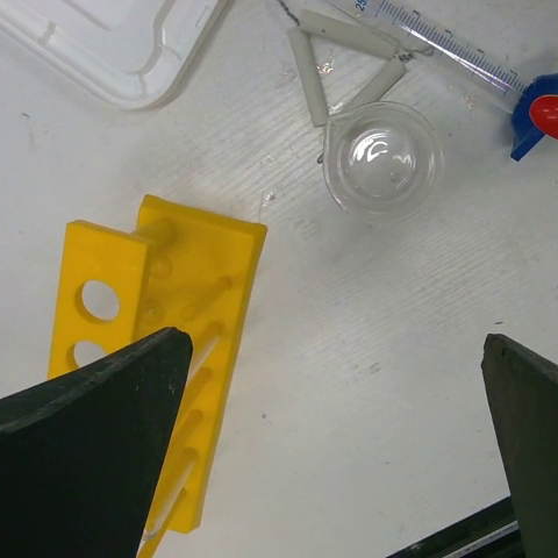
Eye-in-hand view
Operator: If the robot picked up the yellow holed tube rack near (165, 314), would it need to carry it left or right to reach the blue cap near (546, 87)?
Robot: right
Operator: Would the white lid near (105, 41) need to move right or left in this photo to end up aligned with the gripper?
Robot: right
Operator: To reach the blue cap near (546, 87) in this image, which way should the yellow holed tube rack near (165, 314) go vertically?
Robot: up
